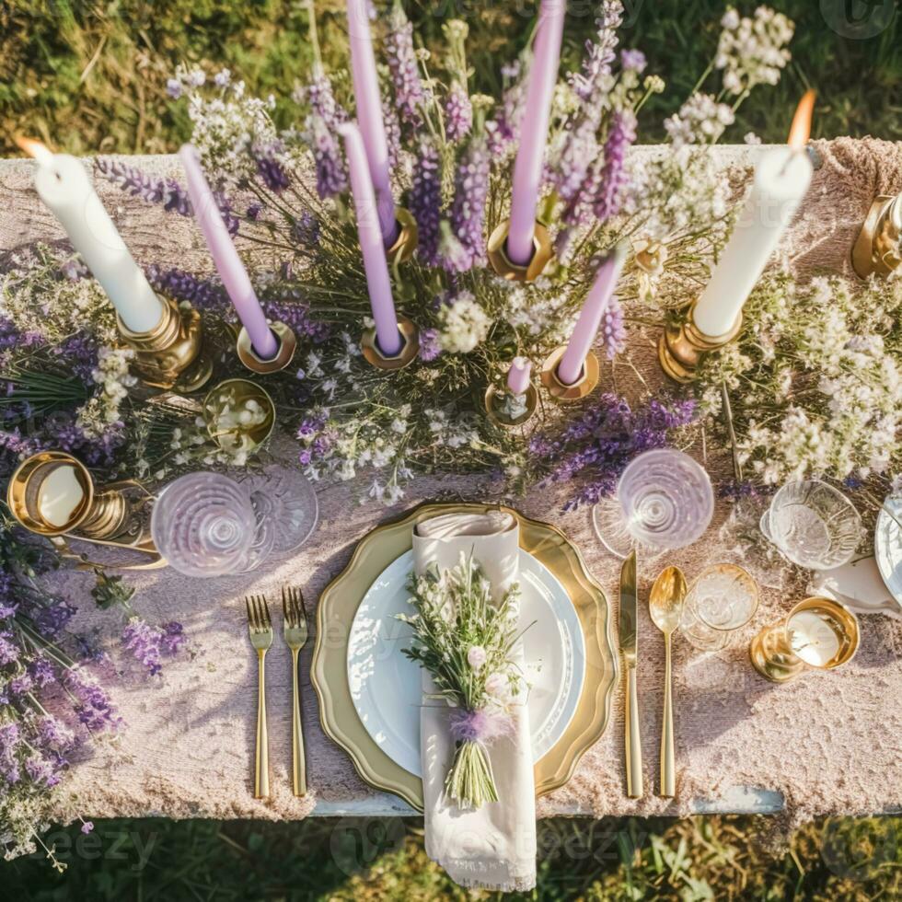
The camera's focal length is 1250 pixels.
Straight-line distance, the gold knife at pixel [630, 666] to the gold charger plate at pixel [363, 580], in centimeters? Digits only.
30.0
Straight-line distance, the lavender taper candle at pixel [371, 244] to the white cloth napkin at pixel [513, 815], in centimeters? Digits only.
60.2
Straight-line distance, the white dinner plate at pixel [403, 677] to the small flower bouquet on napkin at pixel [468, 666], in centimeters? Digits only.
10.0
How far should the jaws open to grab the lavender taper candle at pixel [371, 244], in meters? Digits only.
0.020
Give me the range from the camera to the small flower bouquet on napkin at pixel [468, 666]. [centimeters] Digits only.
125.3
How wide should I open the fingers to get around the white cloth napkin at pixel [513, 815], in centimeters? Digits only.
10.8
